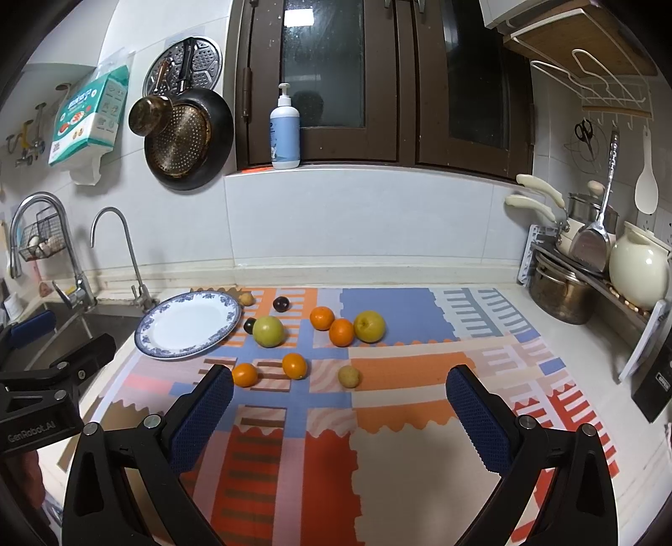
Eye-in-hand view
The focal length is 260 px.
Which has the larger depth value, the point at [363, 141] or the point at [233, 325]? Probably the point at [363, 141].
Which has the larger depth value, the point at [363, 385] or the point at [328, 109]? Probably the point at [328, 109].
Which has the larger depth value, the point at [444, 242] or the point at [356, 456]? Probably the point at [444, 242].
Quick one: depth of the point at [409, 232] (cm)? The point at [409, 232] sits about 52.8 cm away.
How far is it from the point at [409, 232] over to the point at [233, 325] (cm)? 39.1 cm or so.
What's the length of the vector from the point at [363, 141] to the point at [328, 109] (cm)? That's roughly 10.8 cm.
